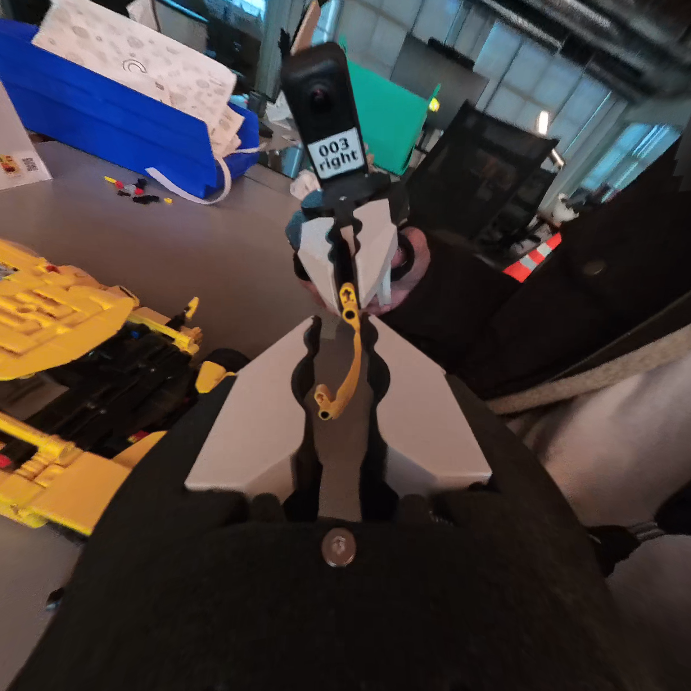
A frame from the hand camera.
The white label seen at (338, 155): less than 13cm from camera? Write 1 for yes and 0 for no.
0
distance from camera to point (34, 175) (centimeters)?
Point (34, 175) sits about 32.3cm away.
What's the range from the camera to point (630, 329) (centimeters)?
It's 22.6cm away.
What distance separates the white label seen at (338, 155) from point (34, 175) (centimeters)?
Best guess: 35.7cm.
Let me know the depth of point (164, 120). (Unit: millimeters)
Roughly 369mm.
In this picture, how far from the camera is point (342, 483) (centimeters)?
That's 21.0cm.
